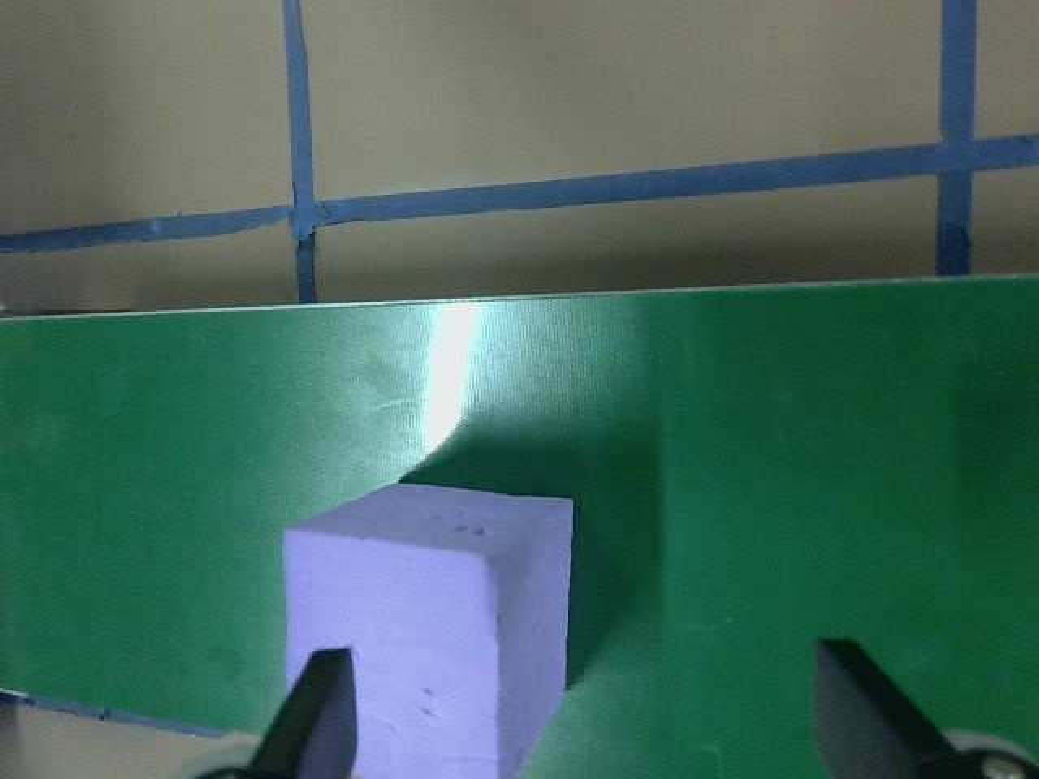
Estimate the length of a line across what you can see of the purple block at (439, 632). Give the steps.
True span ≈ 7.7 cm
Endpoints: (288, 632), (565, 632)
Apparent span = 565 − 288 = 277 px
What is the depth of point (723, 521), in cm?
20.7
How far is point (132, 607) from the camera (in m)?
0.27
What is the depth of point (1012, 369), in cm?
18.2
